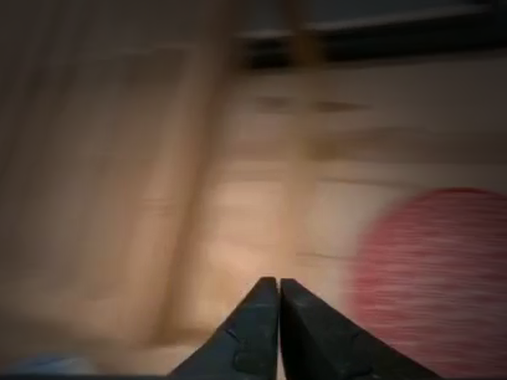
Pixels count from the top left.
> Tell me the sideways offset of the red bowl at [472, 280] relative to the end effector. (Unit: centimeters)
It comes to 14.7 cm to the right.
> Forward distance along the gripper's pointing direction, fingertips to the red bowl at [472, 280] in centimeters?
Approx. 14.8 cm.
